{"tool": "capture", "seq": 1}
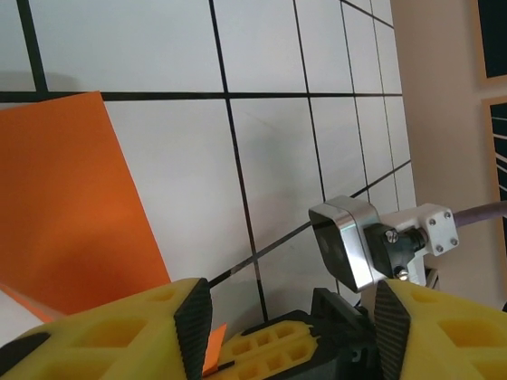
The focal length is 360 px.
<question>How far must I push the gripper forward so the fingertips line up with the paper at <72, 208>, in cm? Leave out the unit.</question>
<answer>3.9</answer>
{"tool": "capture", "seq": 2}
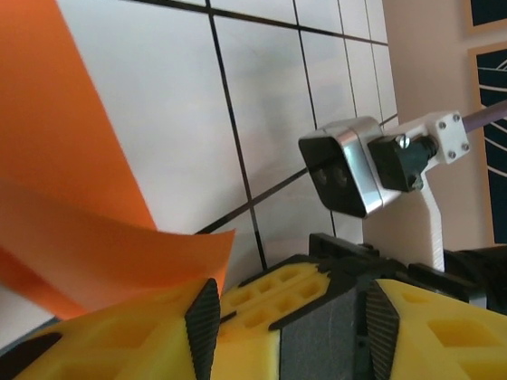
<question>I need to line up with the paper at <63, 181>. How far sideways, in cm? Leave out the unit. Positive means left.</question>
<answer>+7.0</answer>
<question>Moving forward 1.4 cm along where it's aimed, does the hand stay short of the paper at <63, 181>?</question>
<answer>Yes</answer>
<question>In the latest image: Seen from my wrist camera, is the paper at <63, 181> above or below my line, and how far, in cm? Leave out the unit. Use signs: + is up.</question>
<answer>+1.9</answer>
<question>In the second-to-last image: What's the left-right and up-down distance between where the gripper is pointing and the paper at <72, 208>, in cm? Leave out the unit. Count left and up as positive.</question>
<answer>(+7.9, +0.1)</answer>
